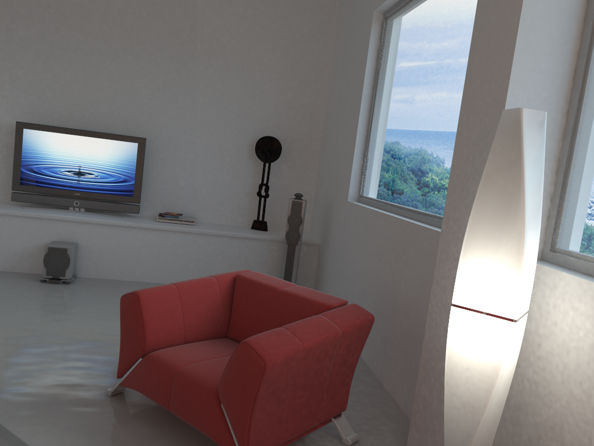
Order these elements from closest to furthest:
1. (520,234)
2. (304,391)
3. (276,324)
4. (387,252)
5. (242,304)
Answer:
(520,234)
(304,391)
(276,324)
(242,304)
(387,252)

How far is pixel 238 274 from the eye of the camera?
133 inches

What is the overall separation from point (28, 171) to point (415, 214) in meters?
4.30

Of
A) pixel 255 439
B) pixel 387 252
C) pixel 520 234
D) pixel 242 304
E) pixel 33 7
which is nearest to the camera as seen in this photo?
pixel 520 234

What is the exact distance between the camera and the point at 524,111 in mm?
1778

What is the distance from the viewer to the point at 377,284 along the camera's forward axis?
4.03 meters

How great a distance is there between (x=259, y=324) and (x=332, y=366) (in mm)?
575

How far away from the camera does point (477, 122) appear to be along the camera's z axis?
2.41 metres

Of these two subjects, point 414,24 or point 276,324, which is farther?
point 414,24

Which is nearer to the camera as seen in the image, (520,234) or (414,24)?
(520,234)

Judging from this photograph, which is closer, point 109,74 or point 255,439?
point 255,439

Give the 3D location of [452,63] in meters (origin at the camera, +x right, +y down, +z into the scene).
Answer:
(1.04, -1.07, 3.45)

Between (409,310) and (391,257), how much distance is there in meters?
0.51

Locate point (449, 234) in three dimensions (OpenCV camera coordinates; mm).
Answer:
(762, 59, 2565)

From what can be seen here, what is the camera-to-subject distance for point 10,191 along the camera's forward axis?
5863 mm

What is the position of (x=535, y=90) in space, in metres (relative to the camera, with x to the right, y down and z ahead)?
(1.03, -0.57, 2.22)

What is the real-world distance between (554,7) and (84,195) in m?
5.04

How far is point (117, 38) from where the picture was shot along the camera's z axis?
5850 millimetres

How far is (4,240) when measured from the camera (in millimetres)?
5362

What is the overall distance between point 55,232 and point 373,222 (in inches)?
134

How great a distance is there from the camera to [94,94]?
5.89m

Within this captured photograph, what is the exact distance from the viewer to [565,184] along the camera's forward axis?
2.25 m

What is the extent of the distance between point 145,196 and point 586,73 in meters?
5.00
